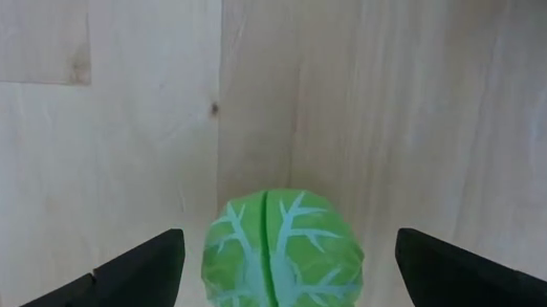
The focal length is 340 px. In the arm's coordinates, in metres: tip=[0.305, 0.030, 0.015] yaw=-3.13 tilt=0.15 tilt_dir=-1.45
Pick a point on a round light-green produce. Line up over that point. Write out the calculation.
Round light-green produce: pixel (281, 265)
Going straight down, the gripper lands at: (293, 246)
Error right in the image ≈ -0.005 m
Error up in the image ≈ 0.000 m
Image right, in the arm's axes = (cos(yaw), sin(yaw)) = (cos(-3.13), sin(-3.13)) = (-1.000, -0.012)
Image up, in the arm's axes = (-sin(yaw), cos(yaw)) = (0.012, -1.000)
Move = error right * image right + error up * image up = -0.005 * (-1.000, -0.012) + 0.000 * (0.012, -1.000) = (0.005, 0.000) m
New position = tip + move = (0.305, 0.030) + (0.005, 0.000) = (0.310, 0.030) m
Distance to move = sqrt(0.005^2 + 0.000^2) = 0.005 m
Lined up before the move (within 0.02 m)? 0.005 < 0.02, so yes
